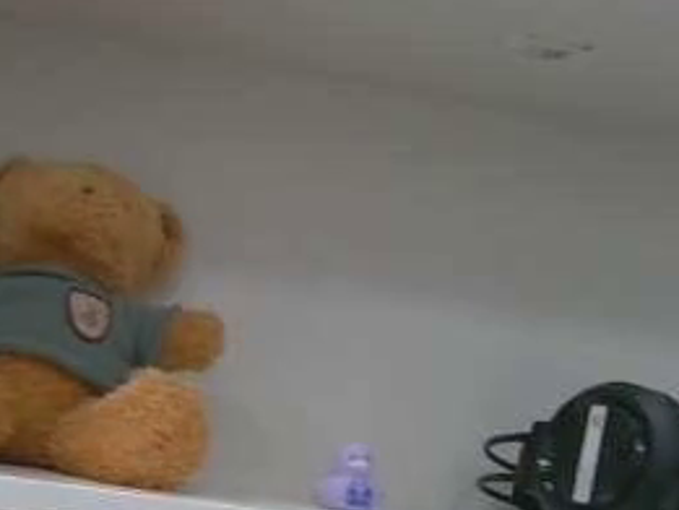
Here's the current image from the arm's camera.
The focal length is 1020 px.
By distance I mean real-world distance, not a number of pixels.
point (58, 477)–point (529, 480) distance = 30.0cm.
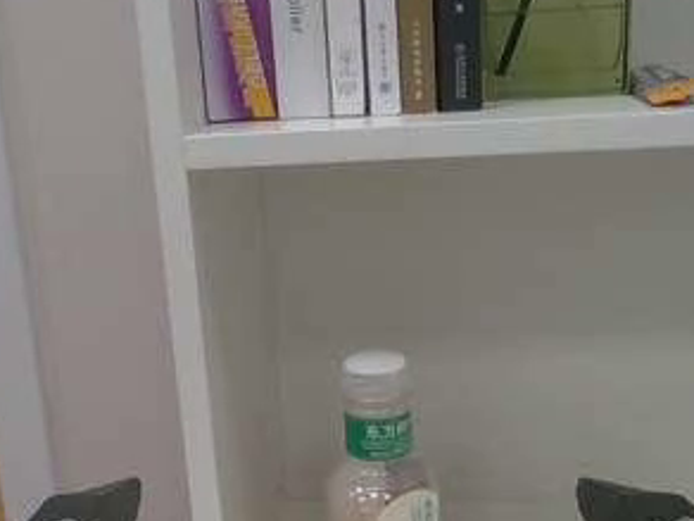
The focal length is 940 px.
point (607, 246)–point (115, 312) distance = 40.5cm.
